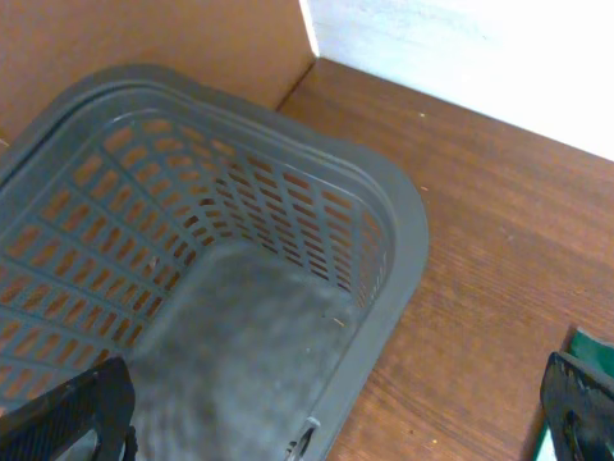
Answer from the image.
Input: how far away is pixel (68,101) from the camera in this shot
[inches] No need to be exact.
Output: 13
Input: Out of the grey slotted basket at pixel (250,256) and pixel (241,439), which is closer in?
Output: pixel (241,439)
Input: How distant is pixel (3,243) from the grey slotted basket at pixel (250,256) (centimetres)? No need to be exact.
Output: 27
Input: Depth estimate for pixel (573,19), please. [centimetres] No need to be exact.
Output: 42
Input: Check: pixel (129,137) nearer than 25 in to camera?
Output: Yes.
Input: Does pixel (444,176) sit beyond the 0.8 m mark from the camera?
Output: No.
